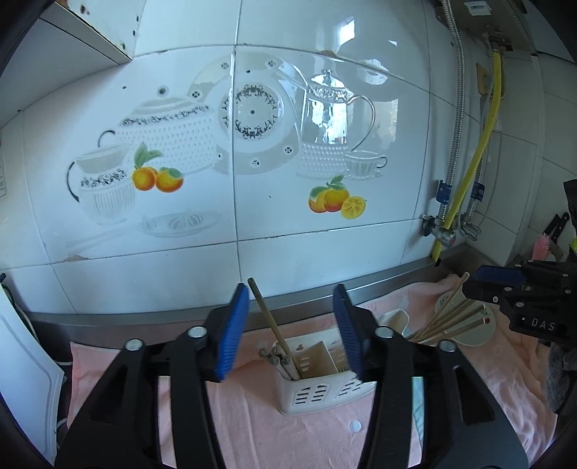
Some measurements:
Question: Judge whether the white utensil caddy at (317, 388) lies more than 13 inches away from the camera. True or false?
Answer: false

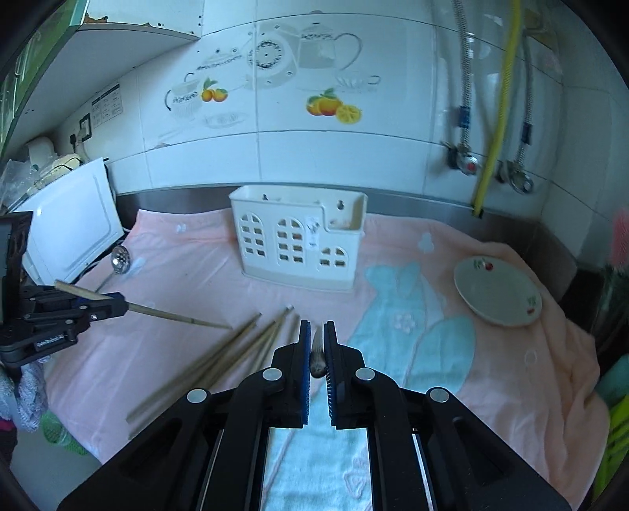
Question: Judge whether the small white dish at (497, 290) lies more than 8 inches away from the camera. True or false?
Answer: true

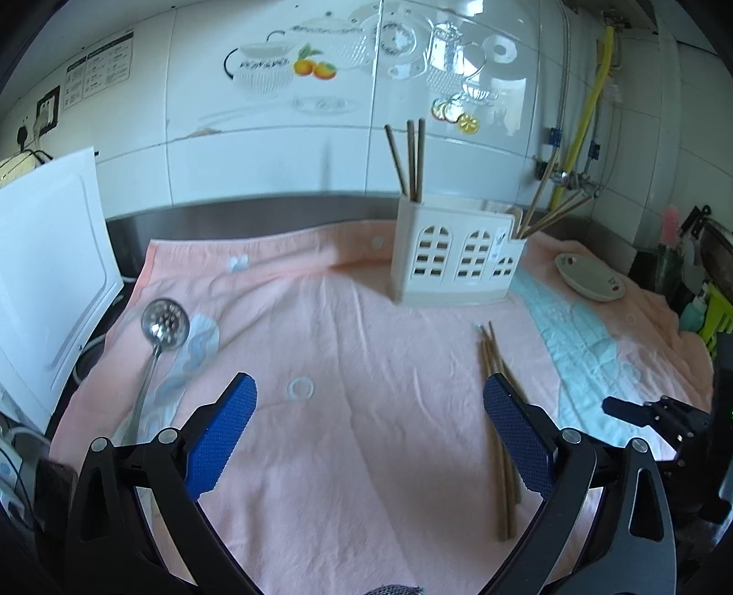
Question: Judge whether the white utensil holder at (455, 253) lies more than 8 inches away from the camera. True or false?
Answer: true

